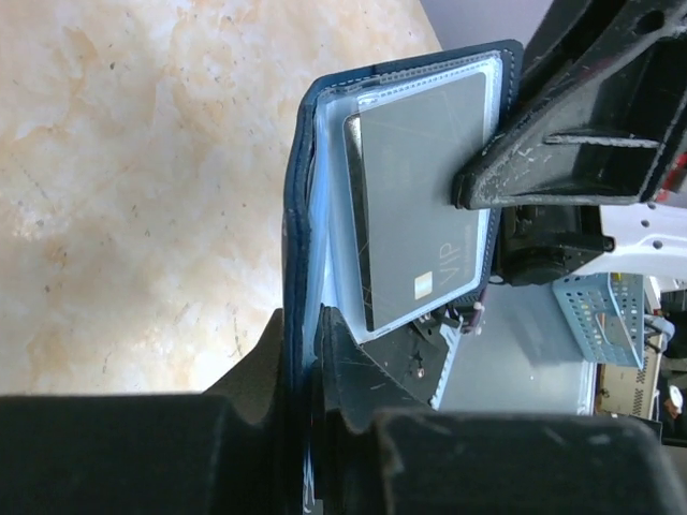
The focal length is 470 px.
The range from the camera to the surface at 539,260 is 40 cm.
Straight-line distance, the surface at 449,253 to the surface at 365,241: 4 cm.
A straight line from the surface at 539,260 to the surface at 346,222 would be 29 cm long.
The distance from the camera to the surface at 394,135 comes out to 15 cm.
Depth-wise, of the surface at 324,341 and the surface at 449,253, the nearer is the surface at 324,341.
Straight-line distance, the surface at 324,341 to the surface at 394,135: 7 cm.
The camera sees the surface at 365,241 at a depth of 16 cm.
